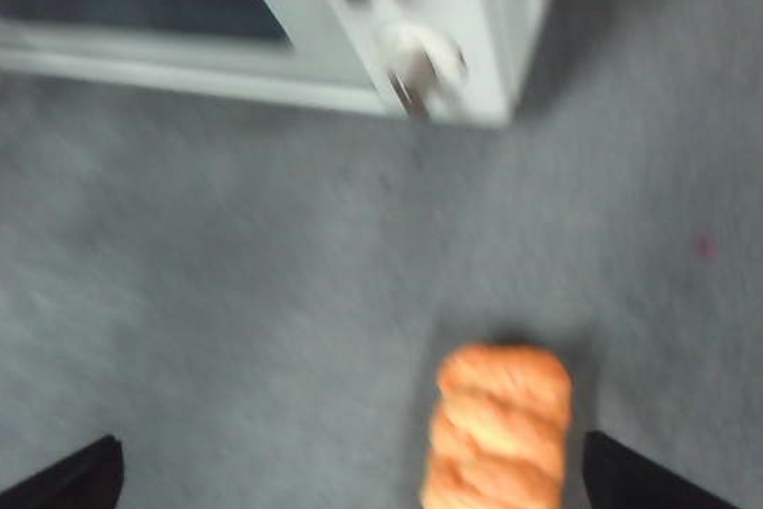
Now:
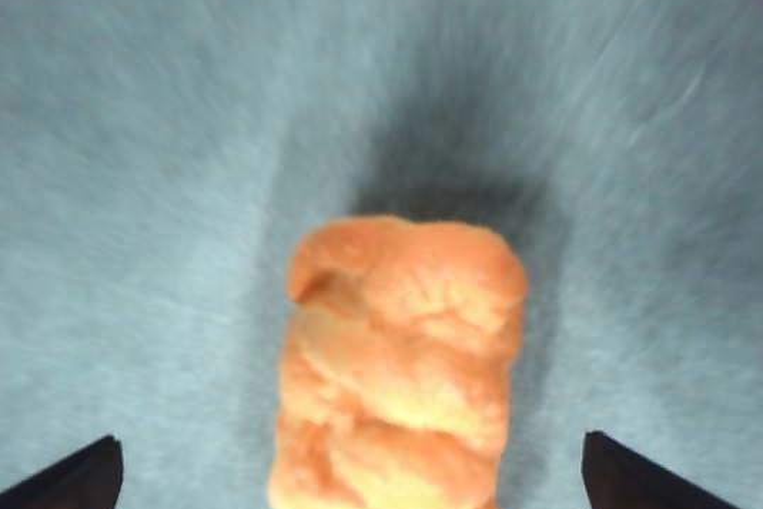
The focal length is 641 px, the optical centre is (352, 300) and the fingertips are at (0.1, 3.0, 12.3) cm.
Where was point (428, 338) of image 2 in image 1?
[516, 405]
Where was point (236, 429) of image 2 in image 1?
[395, 491]
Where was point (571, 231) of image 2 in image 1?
[600, 368]
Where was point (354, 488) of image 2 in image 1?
[474, 484]
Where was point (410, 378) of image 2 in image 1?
[506, 424]
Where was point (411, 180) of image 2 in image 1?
[507, 338]
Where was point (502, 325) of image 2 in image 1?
[557, 400]
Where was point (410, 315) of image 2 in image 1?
[506, 392]
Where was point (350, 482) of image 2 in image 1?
[472, 481]
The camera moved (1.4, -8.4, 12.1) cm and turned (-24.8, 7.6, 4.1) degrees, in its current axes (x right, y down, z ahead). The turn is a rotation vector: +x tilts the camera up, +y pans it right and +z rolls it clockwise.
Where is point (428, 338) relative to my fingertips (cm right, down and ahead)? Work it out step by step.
Match in image 1: (516, 405)
Lens distortion: small
With the camera's turn undone = (516, 405) rotated by (24.8, -7.6, -4.1) degrees = (427, 114)
Disparity in y = 114 - 338 = -224 px
Pixels from centre = 114 - 300 = -186 px
Depth = (focal length * move down - pixels from centre * move ahead) / disparity = (641 * (-8.4) - (-186) * 12.1) / (-224) = (-5384.4 - (-2250.6)) / (-224) = -3133.8 / (-224) = 14.0 cm
Right of the camera = (x - centre x) * depth / focal length = (428 - 352) * 14.0 / 641 = 1.7 cm
Down from the camera = (y - centre y) * depth / focal length = (338 - 300) * 14.0 / 641 = 0.8 cm
Offset = (right, down, depth) - fingertips = (1.7, 0.8, 14.0) - (0.1, 3.0, 12.3) = (1.6, -2.2, 1.7) cm
Between the fingers? no
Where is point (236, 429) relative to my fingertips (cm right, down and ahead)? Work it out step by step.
Match in image 1: (395, 491)
Lens distortion: small
With the camera's turn undone = (395, 491) rotated by (24.8, -7.6, -4.1) degrees = (312, 207)
Disparity in y = 207 - 429 = -222 px
Pixels from centre = 207 - 300 = -93 px
Depth = (focal length * move down - pixels from centre * move ahead) / disparity = (641 * (-8.4) - (-93) * 12.1) / (-222) = (-5384.4 - (-1125.3)) / (-222) = -4259.1 / (-222) = 19.2 cm
Right of the camera = (x - centre x) * depth / focal length = (236 - 352) * 19.2 / 641 = -3.5 cm
Down from the camera = (y - centre y) * depth / focal length = (429 - 300) * 19.2 / 641 = 3.9 cm
Offset = (right, down, depth) - fingertips = (-3.5, 3.9, 19.2) - (0.1, 3.0, 12.3) = (-3.6, 0.9, 6.9) cm
Between the fingers? no
